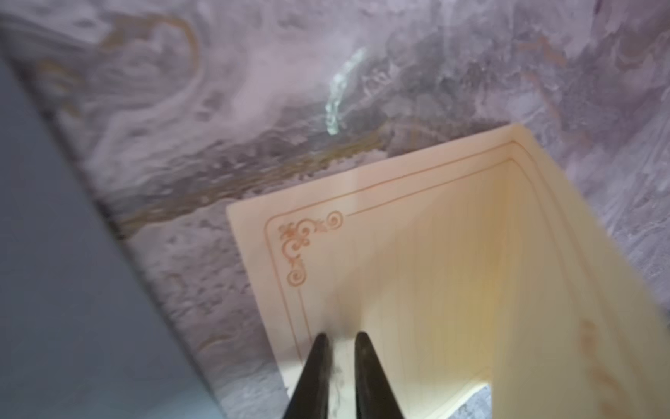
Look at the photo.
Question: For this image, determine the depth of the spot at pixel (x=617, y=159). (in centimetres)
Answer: 13.3 centimetres, roughly.

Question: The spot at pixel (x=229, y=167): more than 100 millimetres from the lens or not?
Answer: No.

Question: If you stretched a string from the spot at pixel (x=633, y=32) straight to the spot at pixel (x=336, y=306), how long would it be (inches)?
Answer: Looks like 6.4 inches.

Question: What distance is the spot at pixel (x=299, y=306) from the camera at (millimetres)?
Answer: 89 millimetres from the camera.

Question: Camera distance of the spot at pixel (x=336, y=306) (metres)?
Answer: 0.094 metres, roughly.

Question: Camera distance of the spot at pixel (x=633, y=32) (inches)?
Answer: Roughly 4.1 inches.

